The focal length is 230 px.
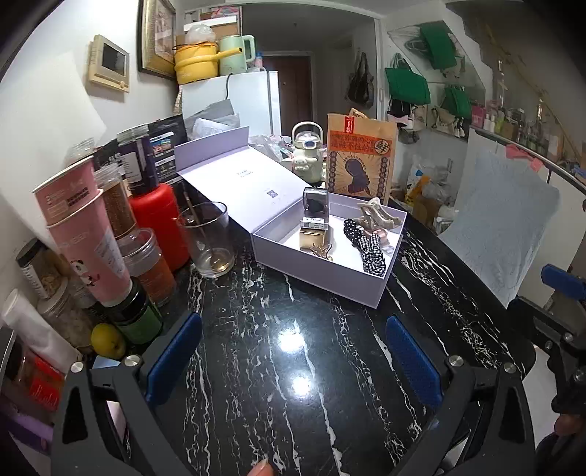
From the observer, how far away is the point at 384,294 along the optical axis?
0.32 metres

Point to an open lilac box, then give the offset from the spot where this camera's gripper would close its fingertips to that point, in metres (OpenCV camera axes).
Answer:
(319, 276), offset (0.041, 0.009, 0.204)

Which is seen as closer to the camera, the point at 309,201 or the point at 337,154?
the point at 309,201

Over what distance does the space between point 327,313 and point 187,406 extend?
0.736 feet

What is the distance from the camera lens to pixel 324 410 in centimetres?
19.4

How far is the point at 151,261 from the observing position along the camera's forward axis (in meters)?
0.29

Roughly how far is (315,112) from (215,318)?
4.04 metres

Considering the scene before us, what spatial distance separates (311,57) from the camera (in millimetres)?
2839

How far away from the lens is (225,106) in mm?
597

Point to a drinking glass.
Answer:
(209, 238)

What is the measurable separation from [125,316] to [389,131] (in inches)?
22.24

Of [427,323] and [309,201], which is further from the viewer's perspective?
[309,201]

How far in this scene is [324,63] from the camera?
259.6cm

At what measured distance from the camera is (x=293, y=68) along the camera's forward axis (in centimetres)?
297.8

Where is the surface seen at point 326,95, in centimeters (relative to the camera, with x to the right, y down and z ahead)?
(53.5, -235.3, 285.8)

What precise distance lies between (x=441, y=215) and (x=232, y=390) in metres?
1.82

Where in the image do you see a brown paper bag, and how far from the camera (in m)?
(361, 161), 0.453 m

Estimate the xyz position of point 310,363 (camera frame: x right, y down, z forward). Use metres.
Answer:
(0.022, 0.139, 0.245)

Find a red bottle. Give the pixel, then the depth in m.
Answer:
(158, 223), 0.326 m

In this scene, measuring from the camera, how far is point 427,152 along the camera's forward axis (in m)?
1.97

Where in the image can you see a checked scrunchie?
(374,253)

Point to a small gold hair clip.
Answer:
[321,251]

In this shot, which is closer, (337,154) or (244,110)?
(337,154)
